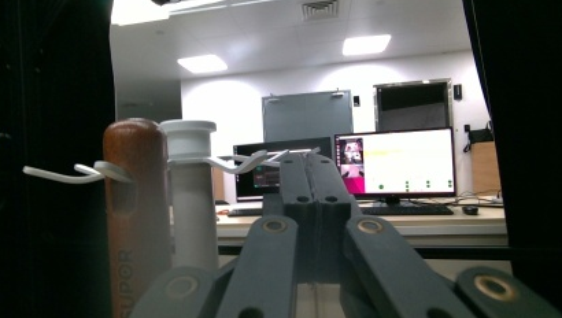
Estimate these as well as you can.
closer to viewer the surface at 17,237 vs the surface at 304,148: surface at 17,237
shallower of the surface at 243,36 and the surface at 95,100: surface at 95,100
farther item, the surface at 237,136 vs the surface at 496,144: surface at 237,136
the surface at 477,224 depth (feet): 4.0
